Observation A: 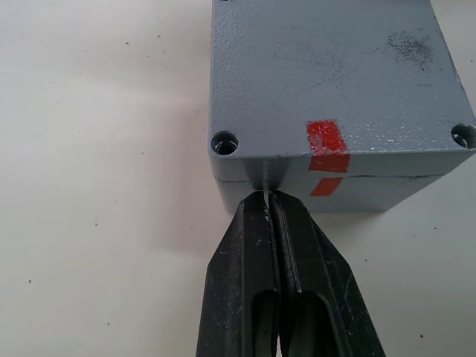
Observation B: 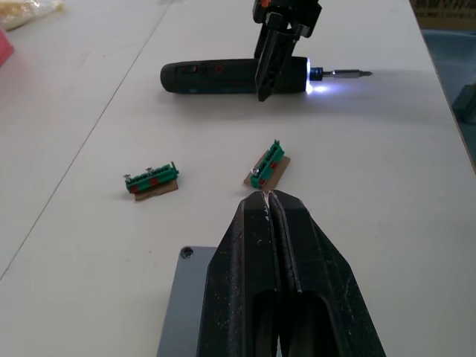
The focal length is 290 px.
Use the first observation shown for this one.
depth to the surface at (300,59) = 0.086 m
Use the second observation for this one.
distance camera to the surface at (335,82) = 0.338 m
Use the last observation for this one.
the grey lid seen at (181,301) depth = 0.157 m
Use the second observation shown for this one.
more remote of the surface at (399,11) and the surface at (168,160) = the surface at (399,11)
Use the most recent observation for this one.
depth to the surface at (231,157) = 0.293 m
